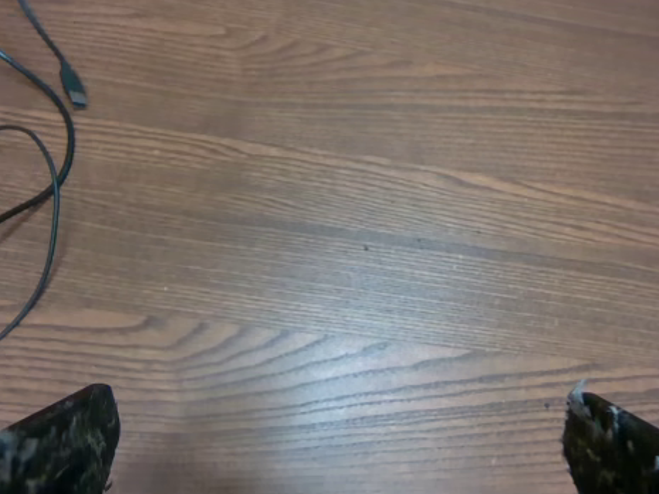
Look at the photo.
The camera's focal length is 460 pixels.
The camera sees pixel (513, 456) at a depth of 0.34 m.
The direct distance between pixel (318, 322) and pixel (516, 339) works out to 0.16 m.
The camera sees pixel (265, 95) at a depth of 0.43 m.
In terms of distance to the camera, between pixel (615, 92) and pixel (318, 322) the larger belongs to pixel (615, 92).
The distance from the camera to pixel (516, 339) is 0.37 m.
